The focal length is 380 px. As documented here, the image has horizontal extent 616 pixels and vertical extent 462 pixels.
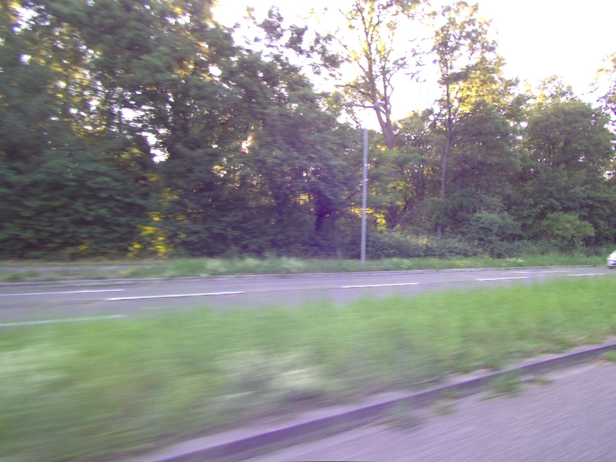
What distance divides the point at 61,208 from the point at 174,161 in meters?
4.80

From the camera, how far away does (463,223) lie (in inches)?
1230

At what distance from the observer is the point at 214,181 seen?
60.6 ft

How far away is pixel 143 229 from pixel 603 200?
39.2 metres

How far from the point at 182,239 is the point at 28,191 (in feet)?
22.7

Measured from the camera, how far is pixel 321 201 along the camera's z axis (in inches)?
779

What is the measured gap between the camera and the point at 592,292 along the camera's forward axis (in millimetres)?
6912

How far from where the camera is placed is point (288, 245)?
20.4 metres

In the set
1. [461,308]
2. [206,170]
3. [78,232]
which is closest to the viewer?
[461,308]

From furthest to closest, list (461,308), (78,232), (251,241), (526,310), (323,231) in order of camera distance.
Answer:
1. (323,231)
2. (251,241)
3. (78,232)
4. (526,310)
5. (461,308)

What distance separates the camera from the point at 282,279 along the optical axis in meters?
12.9

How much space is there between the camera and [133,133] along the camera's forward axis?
17.3m

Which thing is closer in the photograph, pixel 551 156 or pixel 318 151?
pixel 318 151

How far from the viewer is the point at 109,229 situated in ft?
54.8

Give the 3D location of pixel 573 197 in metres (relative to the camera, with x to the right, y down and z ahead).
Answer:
(23.69, -2.89, 32.37)

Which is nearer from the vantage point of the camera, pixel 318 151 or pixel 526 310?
pixel 526 310

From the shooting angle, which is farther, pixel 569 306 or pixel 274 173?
pixel 274 173

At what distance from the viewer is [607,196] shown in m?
32.5

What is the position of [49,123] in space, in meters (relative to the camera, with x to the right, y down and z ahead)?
(-10.11, -4.08, 15.67)

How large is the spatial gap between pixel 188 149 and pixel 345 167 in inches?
298

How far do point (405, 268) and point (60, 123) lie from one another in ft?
50.6

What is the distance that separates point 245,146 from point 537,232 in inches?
1128

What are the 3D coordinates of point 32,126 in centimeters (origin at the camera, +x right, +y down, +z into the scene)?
(-1123, -410, 1634)
